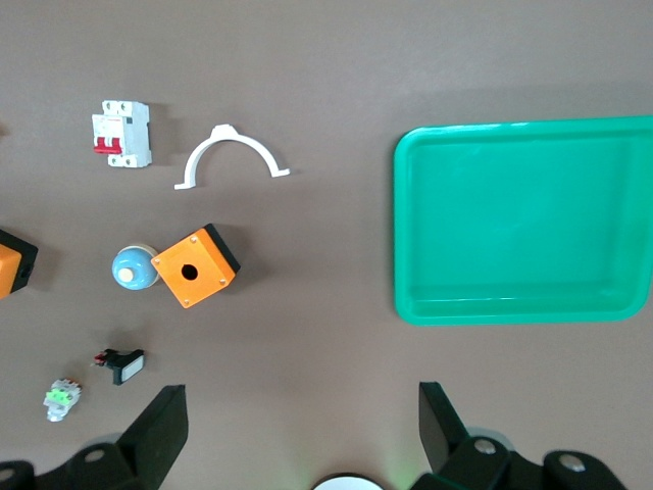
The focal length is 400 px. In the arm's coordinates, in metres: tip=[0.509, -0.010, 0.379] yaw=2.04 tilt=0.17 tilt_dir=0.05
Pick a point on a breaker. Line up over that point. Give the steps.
Breaker: pixel (120, 138)
Going straight down, the gripper lands at: (337, 214)
Gap right in the picture ≈ -0.249 m
Gap up in the picture ≈ 0.103 m
Picture right, in the arm's axes = (cos(yaw), sin(yaw)) = (cos(2.04), sin(2.04)) = (-0.452, 0.892)
Picture up, in the arm's axes = (-sin(yaw), cos(yaw)) = (-0.892, -0.452)
Move = gap right × picture right + gap up × picture up = -0.249 × (-0.452, 0.892) + 0.103 × (-0.892, -0.452) = (0.021, -0.269) m
Goal = tip + move = (0.509, -0.010) + (0.021, -0.269) = (0.530, -0.279) m
Distance to move = √(0.021² + (-0.269)²) = 0.270 m
Lined up to begin with (within 0.02 m)? 0.270 ≥ 0.02, so no
